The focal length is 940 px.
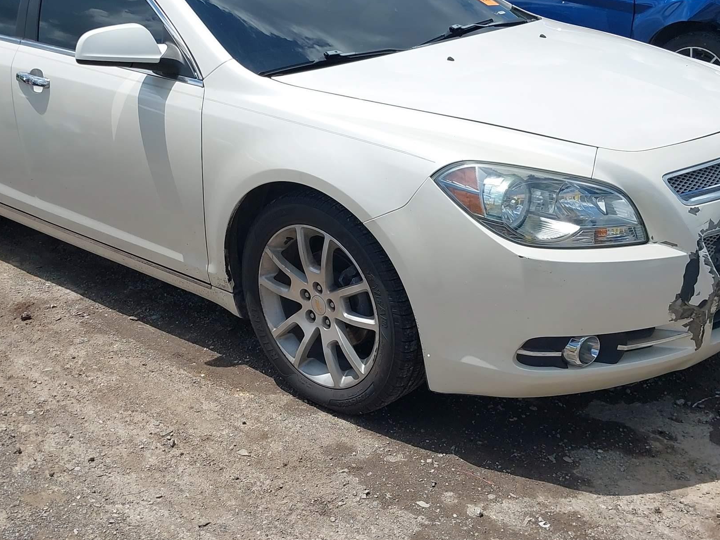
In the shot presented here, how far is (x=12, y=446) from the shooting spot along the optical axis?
11.1ft

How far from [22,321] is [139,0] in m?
1.62

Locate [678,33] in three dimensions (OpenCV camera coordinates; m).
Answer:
(2.29, -1.70, 6.76)

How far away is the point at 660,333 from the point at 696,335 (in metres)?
0.12

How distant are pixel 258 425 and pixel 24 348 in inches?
51.4

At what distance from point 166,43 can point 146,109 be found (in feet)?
0.88

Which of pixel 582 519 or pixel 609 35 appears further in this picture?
pixel 609 35

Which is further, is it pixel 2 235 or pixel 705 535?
pixel 2 235

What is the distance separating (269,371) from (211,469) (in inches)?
26.6

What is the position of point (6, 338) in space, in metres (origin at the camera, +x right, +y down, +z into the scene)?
(-1.59, 0.31, 4.22)

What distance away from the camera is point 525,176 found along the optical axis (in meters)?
2.86

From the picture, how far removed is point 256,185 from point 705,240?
1498 mm

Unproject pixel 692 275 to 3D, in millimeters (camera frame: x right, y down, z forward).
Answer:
(1007, 15, 2895)

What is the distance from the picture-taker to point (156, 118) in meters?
3.64

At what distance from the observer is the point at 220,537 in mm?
2885

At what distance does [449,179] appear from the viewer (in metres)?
2.90

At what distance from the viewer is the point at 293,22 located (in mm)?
3709

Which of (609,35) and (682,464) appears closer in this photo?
(682,464)

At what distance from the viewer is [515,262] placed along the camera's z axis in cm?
283

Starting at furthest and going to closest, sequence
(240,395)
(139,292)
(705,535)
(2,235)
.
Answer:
(2,235), (139,292), (240,395), (705,535)

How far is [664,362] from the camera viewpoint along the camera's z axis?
301 cm

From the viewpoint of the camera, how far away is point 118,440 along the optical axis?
341 centimetres

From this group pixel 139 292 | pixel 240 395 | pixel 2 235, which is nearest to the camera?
pixel 240 395
